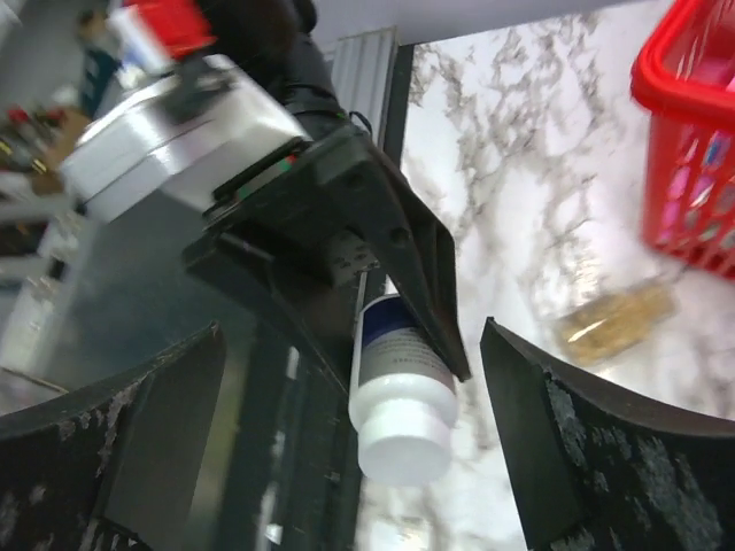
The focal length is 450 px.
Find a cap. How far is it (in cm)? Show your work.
Location: (404, 439)
Endpoints: (358, 442), (450, 442)
Span in pixels = 450 - 358 = 92 px
True span ≈ 3.8 cm
Distance from the camera = focal length × true span / span in pixels = 450 × 3.8 / 92 = 18.6 cm
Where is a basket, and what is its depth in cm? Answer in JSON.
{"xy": [703, 146], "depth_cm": 26.4}
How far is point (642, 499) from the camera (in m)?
0.062
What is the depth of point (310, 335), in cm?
21.8
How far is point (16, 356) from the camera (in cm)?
67.4
